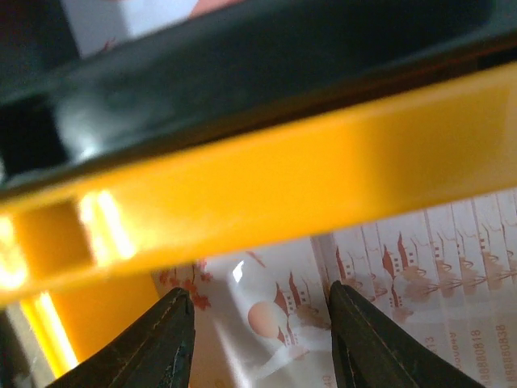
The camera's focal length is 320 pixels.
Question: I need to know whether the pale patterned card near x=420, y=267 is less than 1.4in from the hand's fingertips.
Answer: no

